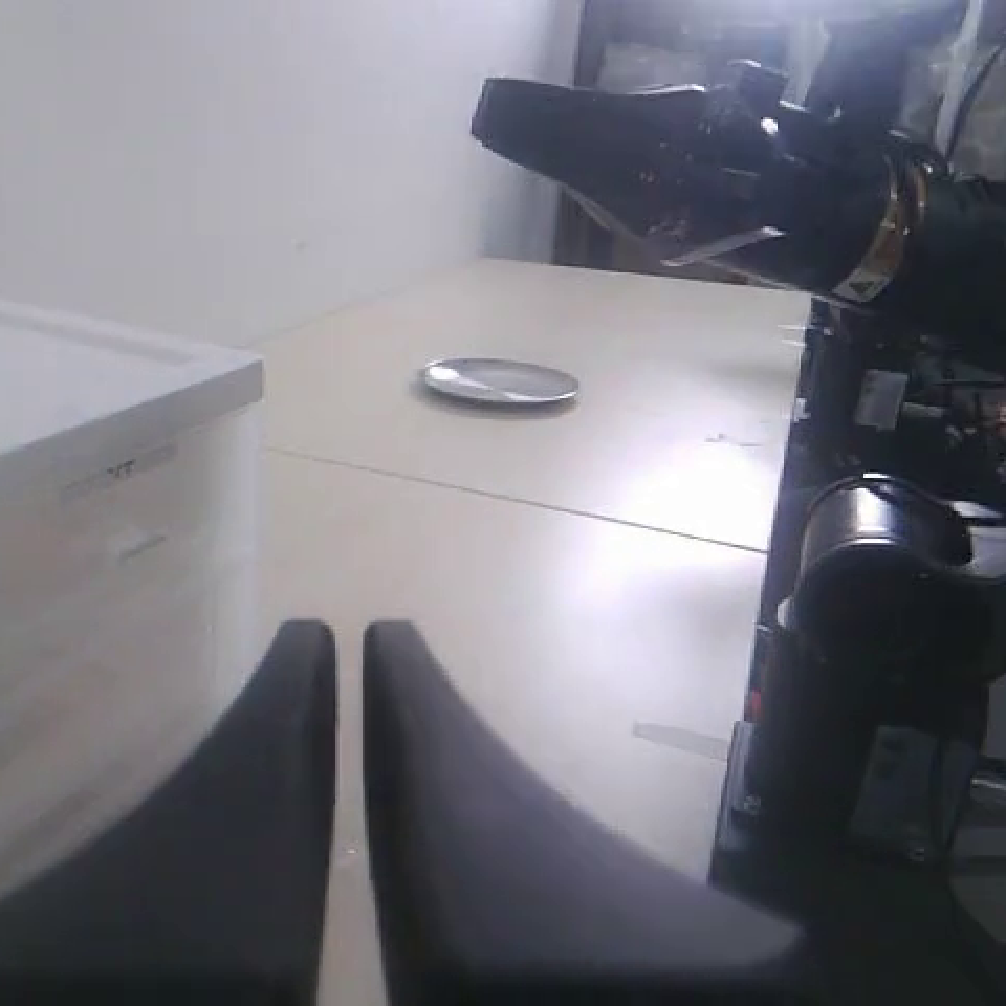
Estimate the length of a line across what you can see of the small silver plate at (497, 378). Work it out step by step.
Actual span ≈ 18.2 cm
Opposite edges: (419, 378), (576, 387)
Span in pixels = √((576 − 419)² + (387 − 378)²) = 157 px
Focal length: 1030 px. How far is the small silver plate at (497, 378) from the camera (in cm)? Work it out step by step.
Distance from the camera = focal length × actual span / span in pixels = 1030 × 18.2 / 157 = 119.4 cm
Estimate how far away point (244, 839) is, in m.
0.068
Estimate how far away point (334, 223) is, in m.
1.388
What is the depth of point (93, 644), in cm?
43.4
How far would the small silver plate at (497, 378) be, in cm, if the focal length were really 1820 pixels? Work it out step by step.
Distance from the camera = focal length × actual span / span in pixels = 1820 × 18.2 / 157 = 211.0 cm
